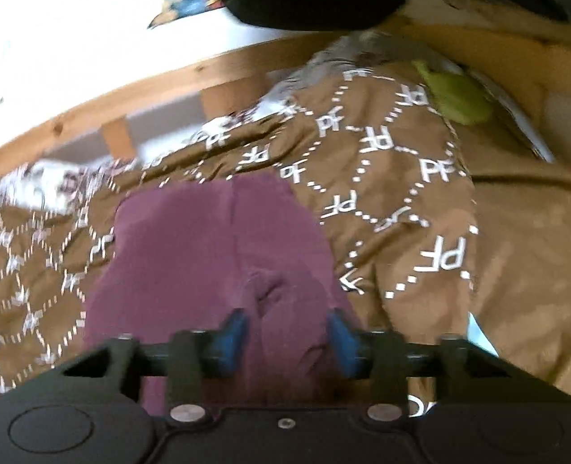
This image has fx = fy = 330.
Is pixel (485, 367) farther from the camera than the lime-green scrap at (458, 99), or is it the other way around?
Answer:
the lime-green scrap at (458, 99)
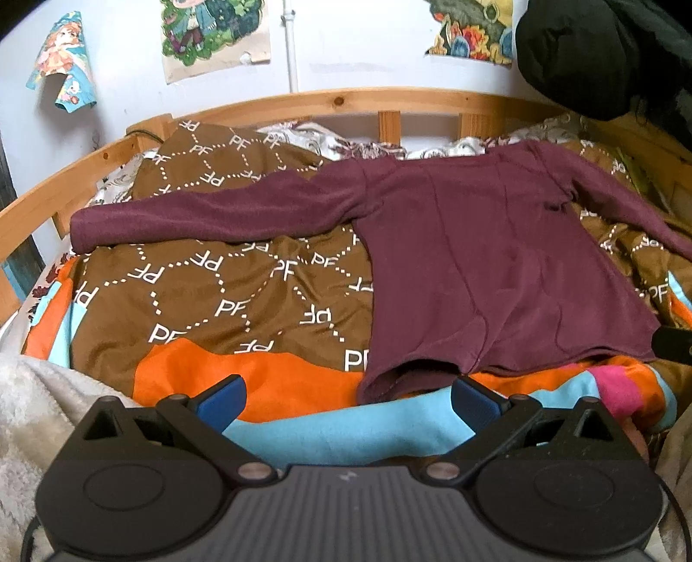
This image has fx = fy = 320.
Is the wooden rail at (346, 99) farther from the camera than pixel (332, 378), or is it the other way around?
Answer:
the wooden rail at (346, 99)
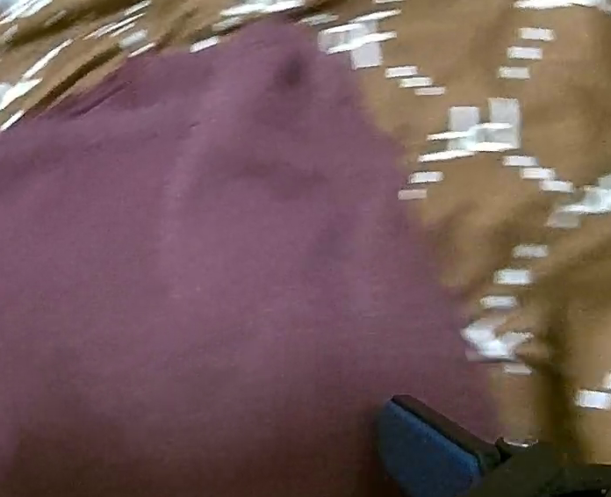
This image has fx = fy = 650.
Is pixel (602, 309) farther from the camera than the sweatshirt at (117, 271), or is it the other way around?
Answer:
the sweatshirt at (117, 271)
